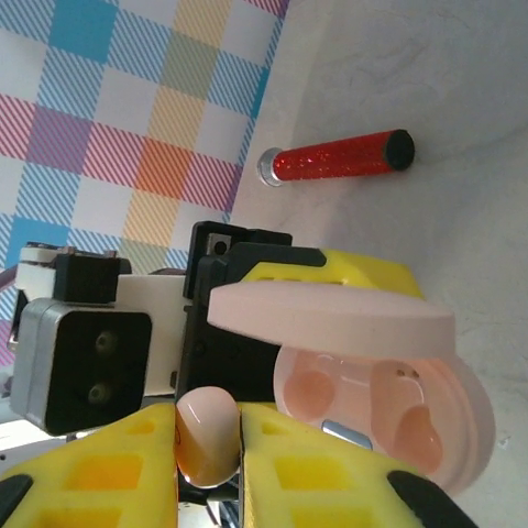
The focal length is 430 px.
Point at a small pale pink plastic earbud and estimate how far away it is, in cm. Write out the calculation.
Position in the image: (208, 420)
Opposite edges: (207, 387), (207, 487)
Apparent size = 487 − 387 = 100 px
Actual size ≈ 2.0 cm
Distance from the camera = focal length × actual size ÷ apparent size = 430 × 2.0 ÷ 100 = 8.6 cm
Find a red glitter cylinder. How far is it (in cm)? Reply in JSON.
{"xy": [381, 153], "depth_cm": 39.4}
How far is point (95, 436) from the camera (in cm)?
7.5
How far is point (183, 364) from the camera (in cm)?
17.9
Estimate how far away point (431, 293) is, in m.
0.364
